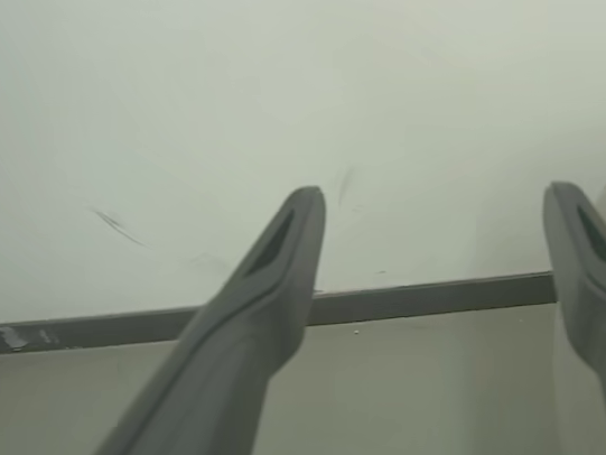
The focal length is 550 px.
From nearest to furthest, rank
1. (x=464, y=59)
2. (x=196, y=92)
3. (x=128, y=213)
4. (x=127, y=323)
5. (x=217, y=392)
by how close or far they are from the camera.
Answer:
(x=217, y=392)
(x=464, y=59)
(x=196, y=92)
(x=128, y=213)
(x=127, y=323)

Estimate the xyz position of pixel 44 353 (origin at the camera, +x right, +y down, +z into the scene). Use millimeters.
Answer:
(-341, 169, 811)

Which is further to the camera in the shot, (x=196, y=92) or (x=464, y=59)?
(x=196, y=92)

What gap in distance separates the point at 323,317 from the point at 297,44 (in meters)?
0.346

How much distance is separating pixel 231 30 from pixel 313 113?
108 millimetres

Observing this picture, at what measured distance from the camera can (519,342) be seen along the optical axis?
2.045 ft

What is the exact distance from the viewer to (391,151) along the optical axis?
578mm

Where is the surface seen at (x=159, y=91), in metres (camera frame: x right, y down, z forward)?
(-0.139, -0.136, 0.587)

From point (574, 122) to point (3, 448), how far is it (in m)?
0.726

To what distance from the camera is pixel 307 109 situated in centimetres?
56.8

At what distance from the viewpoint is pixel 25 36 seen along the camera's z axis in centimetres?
58.1

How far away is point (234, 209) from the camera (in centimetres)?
65.3

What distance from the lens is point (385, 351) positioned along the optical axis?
2.179 feet

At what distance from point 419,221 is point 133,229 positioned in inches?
13.15

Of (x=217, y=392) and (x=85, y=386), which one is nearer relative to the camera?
(x=217, y=392)

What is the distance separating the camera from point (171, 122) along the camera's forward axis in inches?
23.84

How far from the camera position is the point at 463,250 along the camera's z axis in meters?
0.636

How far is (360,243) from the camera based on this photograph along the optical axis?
2.142 ft

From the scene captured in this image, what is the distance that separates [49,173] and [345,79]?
1.149 ft

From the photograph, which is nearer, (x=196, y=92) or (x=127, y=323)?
(x=196, y=92)

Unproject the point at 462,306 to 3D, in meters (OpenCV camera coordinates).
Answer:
(0.201, 0.100, 0.679)

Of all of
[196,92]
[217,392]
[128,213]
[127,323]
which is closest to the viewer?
[217,392]

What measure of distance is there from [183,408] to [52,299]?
0.768 metres
